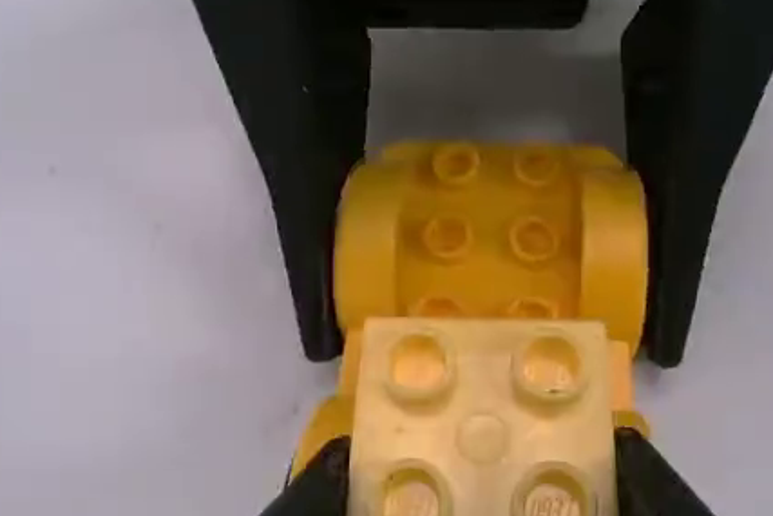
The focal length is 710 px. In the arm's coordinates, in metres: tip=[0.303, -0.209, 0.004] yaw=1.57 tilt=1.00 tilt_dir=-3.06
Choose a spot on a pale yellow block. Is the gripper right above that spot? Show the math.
Pale yellow block: pixel (482, 500)
Where the gripper would land: (484, 471)
Offset right in the image ≈ 0.002 m
Offset up in the image ≈ -0.006 m
Image right, in the arm's axes = (cos(yaw), sin(yaw)) = (cos(1.57), sin(1.57)) = (0.001, 1.000)
Image up, in the arm's axes = (-sin(yaw), cos(yaw)) = (-1.000, 0.001)
Move = offset right × image right + offset up × image up = 0.002 × (0.001, 1.000) + (-0.006) × (-1.000, 0.001) = (0.006, 0.002) m
Target = tip + move = (0.303, -0.209) + (0.006, 0.002) = (0.309, -0.207) m
Length of the move = √(0.006² + 0.002²) = 0.006 m
Lined up (within 0.02 m)? 0.006 < 0.02, so yes
